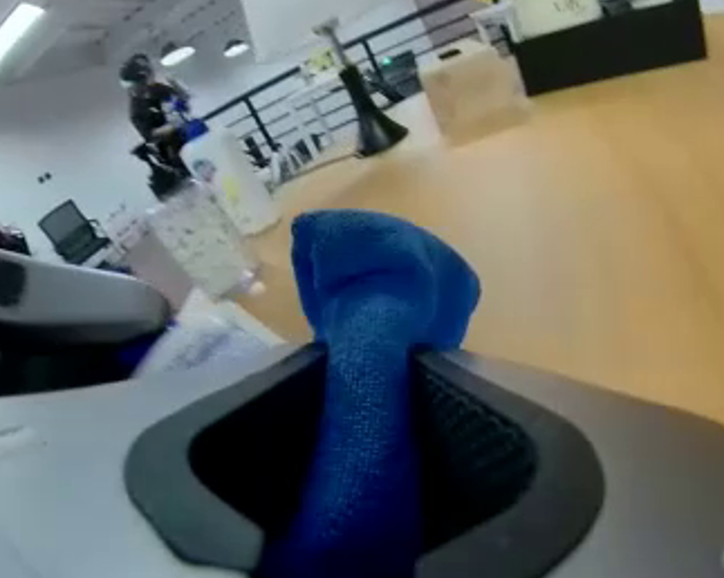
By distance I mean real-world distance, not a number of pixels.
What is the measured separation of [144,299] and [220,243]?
0.194 meters

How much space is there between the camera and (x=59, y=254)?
2.823 m

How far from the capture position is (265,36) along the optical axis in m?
0.344

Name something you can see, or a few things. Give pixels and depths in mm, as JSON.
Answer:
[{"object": "cloth", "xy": [368, 332], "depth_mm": 101}]

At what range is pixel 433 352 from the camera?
9.8 cm

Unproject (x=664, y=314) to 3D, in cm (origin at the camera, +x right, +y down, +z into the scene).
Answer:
(14.5, 2.3, 13.7)

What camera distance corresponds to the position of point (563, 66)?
1.067 feet

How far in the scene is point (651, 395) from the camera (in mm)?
122

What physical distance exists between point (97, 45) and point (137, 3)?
3.512 feet

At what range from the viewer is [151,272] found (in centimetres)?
283.8

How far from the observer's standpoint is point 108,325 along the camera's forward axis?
118mm

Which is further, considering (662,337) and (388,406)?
(662,337)

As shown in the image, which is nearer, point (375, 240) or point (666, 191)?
point (375, 240)

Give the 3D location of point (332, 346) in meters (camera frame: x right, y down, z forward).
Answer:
(-0.009, 0.017, 0.104)

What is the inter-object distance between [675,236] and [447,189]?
0.200 meters

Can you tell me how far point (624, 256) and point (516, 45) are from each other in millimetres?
336

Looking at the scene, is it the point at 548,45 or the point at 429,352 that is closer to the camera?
the point at 429,352

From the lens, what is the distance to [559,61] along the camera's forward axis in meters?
0.323
